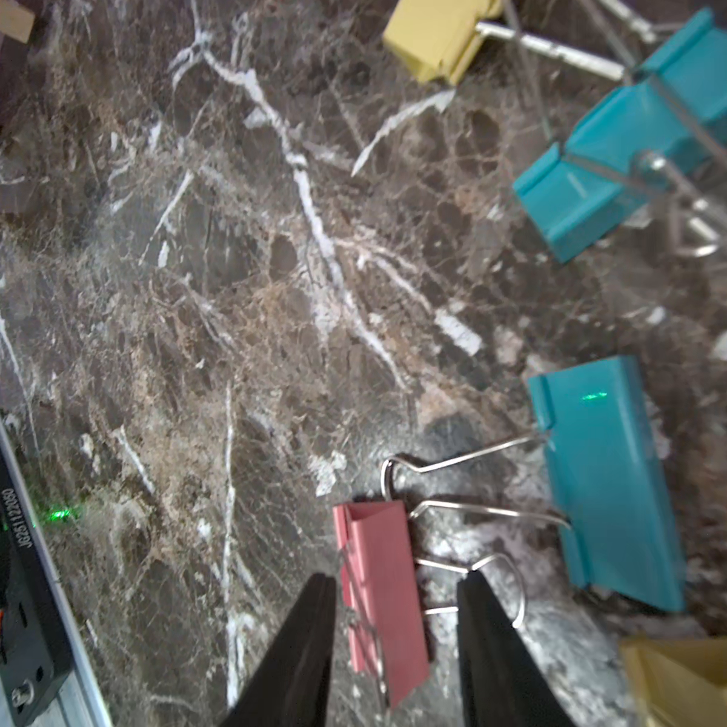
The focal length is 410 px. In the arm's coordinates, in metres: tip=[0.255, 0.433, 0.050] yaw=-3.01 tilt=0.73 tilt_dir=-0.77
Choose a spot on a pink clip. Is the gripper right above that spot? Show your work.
Pink clip: pixel (382, 598)
Spot straight below the gripper: (450, 547)
Offset right in the picture ≈ -0.015 m
Offset up in the picture ≈ -0.012 m
Picture right, in the arm's axes = (cos(yaw), sin(yaw)) = (cos(-3.01), sin(-3.01)) = (-0.991, -0.131)
Picture up, in the arm's axes = (-sin(yaw), cos(yaw)) = (0.131, -0.991)
Move = offset right × picture right + offset up × picture up = -0.015 × (-0.991, -0.131) + (-0.012) × (0.131, -0.991) = (0.013, 0.014) m
Target = tip + move = (0.255, 0.433) + (0.013, 0.014) = (0.268, 0.447) m
Length of the move = √(0.013² + 0.014²) = 0.019 m
Lined up (within 0.02 m)? 0.019 < 0.02, so yes
